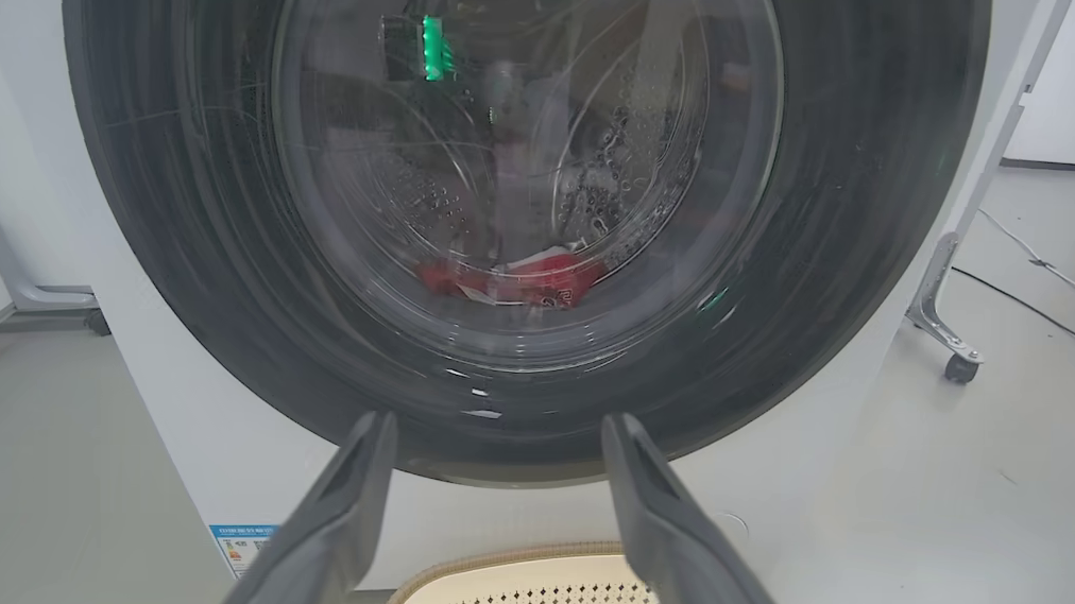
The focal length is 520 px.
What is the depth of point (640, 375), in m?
0.371
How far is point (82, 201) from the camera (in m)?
0.296
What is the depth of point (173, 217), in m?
0.290
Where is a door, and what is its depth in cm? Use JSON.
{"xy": [148, 234], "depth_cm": 29.2}
